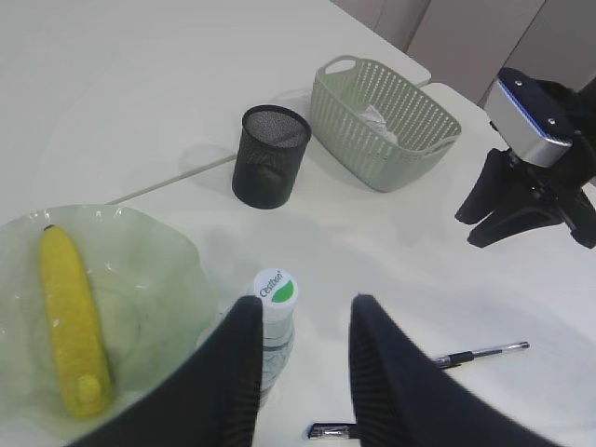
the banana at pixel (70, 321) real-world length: 6.8 inches
